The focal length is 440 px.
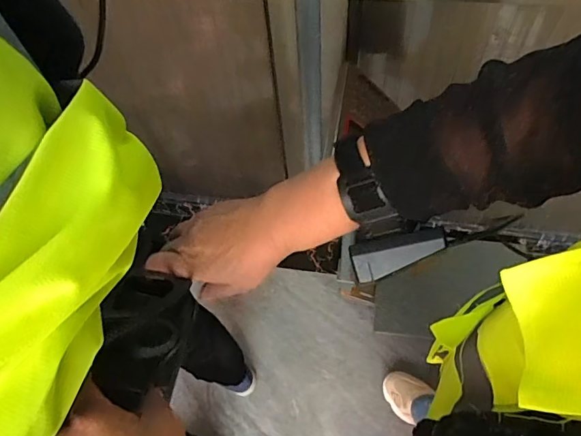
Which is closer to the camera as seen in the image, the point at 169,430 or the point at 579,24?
the point at 169,430

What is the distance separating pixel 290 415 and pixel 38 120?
1082mm

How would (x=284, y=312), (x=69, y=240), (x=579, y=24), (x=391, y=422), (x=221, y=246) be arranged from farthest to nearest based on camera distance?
(x=284, y=312), (x=391, y=422), (x=579, y=24), (x=221, y=246), (x=69, y=240)

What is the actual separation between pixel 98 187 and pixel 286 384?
3.496 feet

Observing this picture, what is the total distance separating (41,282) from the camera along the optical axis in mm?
196

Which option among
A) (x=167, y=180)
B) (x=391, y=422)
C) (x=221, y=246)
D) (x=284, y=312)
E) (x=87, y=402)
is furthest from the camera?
(x=167, y=180)

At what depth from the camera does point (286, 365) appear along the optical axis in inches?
47.63

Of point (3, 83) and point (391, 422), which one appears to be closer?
point (3, 83)

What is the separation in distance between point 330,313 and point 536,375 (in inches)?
42.99

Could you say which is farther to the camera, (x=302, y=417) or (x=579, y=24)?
(x=302, y=417)

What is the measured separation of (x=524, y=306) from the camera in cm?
22.4

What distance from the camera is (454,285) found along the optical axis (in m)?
1.077

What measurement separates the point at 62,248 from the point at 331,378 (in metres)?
1.090

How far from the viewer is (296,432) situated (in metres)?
1.126

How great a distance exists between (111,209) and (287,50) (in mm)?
670

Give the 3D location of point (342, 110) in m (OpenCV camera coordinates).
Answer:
(0.085, -0.176, 0.720)

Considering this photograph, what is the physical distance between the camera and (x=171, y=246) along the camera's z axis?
379 millimetres

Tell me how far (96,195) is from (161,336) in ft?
0.412

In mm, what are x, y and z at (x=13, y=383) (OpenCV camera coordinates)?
(-125, 75, 200)

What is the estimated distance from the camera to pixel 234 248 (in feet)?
1.168

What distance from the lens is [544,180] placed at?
0.273 meters

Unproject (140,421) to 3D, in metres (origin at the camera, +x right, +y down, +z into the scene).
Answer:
(-0.093, 0.127, 0.276)

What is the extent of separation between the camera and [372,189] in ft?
0.993
